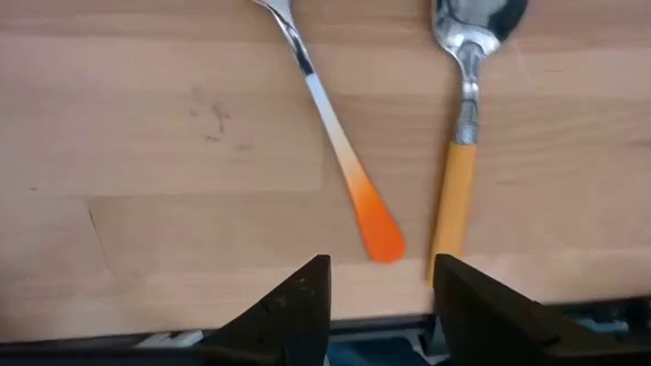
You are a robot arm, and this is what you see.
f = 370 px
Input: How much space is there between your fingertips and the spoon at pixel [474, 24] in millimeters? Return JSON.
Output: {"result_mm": 125}
